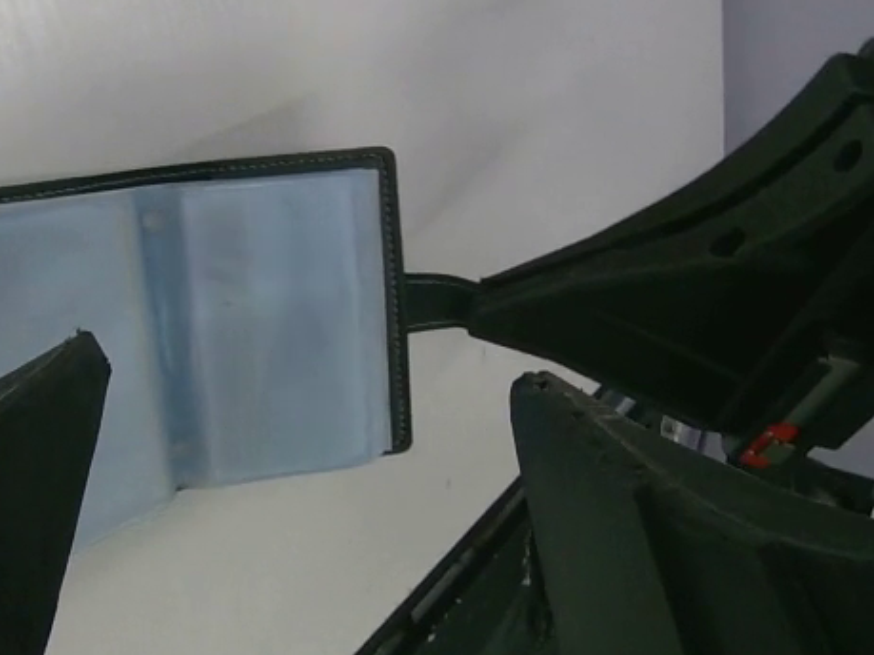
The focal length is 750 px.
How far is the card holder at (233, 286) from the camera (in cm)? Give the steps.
True size ≈ 10.0 cm
Opposite edges: (115, 176), (156, 506)
Size in the image = √((156 - 115)² + (506 - 176)²) = 333 px
Distance = focal length × true size / size in the image = 750 × 10.0 / 333 = 22.5 cm
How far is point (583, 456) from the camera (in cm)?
10.6
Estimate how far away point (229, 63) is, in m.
0.24
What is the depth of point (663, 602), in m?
0.08
